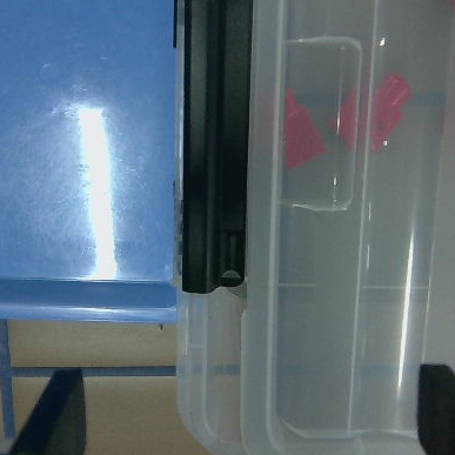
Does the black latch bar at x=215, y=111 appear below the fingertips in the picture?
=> no
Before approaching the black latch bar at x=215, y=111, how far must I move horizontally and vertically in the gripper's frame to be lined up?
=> 0.7 centimetres left, 8.1 centimetres up
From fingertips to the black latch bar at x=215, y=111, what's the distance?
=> roughly 14.1 centimetres
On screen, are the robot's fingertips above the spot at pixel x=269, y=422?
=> yes
